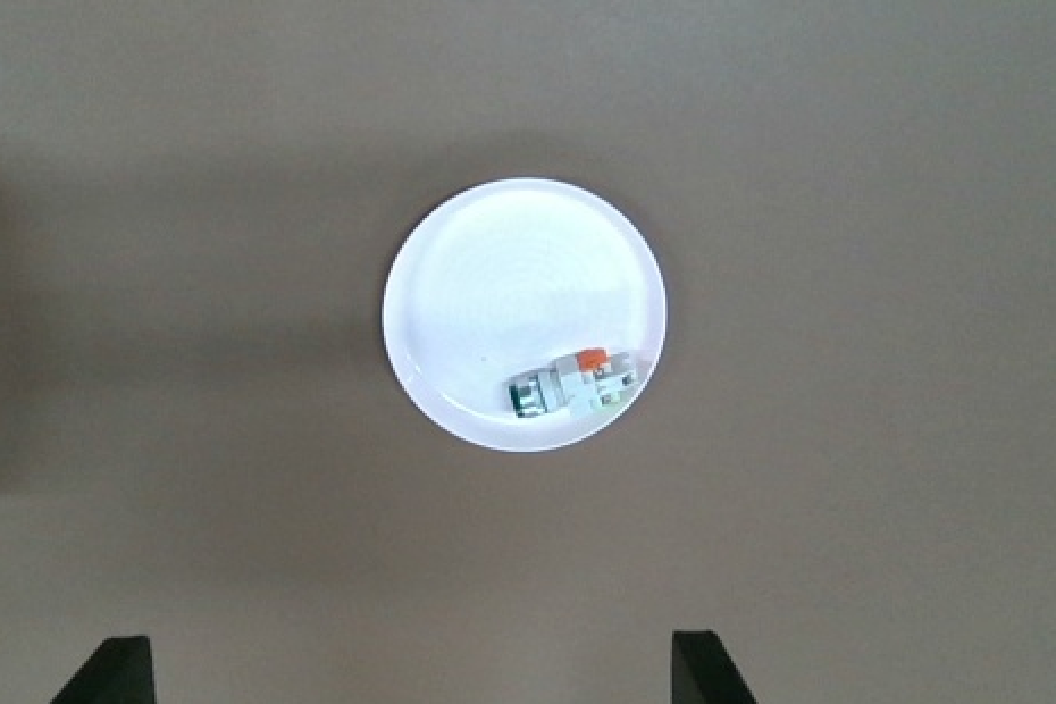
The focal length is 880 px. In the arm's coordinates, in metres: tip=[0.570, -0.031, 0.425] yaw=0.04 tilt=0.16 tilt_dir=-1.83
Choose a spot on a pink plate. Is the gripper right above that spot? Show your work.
Pink plate: pixel (489, 285)
Going straight down, the gripper lands at: (478, 247)
Gap right in the picture ~ 0.007 m
Gap up in the picture ~ -0.025 m
Picture right, in the arm's axes = (cos(yaw), sin(yaw)) = (cos(0.04), sin(0.04)) = (0.999, 0.040)
Picture up, in the arm's axes = (-sin(yaw), cos(yaw)) = (-0.040, 0.999)
Move = gap right * picture right + gap up * picture up = 0.007 * (0.999, 0.040) + (-0.025) * (-0.040, 0.999) = (0.008, -0.025) m
Target = tip + move = (0.570, -0.031) + (0.008, -0.025) = (0.578, -0.056) m
Length of the move = sqrt(0.008**2 + (-0.025)**2) = 0.026 m
Lined up (within 0.02 m)? 0.026 >= 0.02, so no
